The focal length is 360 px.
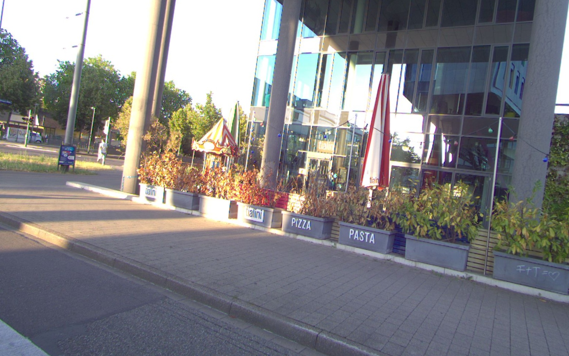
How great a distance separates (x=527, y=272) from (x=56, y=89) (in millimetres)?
73952

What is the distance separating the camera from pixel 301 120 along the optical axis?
17.7 metres

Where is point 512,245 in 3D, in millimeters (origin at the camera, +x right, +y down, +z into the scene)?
(3530, 1002, 5380)

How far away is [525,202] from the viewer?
5739 mm

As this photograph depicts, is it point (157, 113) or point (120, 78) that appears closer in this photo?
point (157, 113)

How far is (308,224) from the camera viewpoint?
23.6 ft

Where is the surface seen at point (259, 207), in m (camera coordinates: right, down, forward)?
(-0.55, 0.62, 7.89)

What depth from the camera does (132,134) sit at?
1171cm

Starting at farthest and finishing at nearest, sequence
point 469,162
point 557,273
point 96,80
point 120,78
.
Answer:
point 120,78 → point 96,80 → point 469,162 → point 557,273

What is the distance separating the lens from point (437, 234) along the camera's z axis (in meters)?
6.05

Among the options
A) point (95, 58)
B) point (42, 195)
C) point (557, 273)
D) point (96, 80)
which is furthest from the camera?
point (95, 58)

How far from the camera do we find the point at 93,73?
6050 centimetres

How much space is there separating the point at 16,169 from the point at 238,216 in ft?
41.3

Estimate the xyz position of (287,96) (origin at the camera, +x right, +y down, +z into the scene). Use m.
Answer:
(0.11, -2.62, 11.97)

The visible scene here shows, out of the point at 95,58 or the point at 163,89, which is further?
the point at 95,58

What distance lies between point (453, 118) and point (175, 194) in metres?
10.8

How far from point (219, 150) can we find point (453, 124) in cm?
916

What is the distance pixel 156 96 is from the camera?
13849 mm

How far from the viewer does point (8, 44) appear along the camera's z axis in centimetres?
5805

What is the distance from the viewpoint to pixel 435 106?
14480mm

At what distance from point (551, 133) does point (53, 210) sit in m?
10.2

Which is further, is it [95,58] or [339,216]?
[95,58]

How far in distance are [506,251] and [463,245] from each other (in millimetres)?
641
